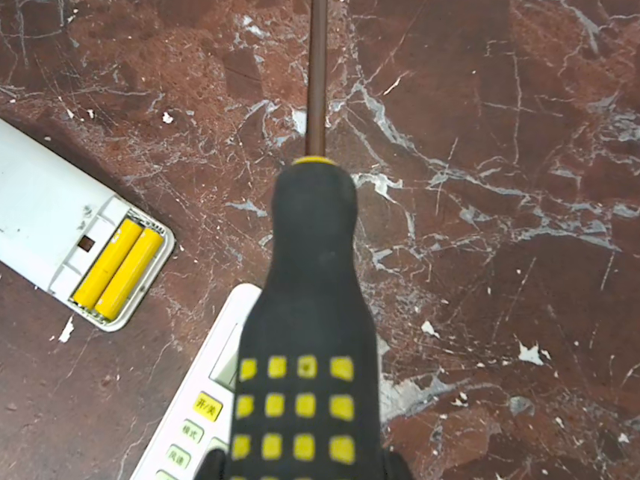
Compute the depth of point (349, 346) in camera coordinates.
7.6 centimeters

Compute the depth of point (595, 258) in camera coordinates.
26.9 centimeters

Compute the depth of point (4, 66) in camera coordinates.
27.0 centimeters

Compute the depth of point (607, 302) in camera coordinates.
26.5 centimeters

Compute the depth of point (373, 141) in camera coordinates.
27.5 centimeters

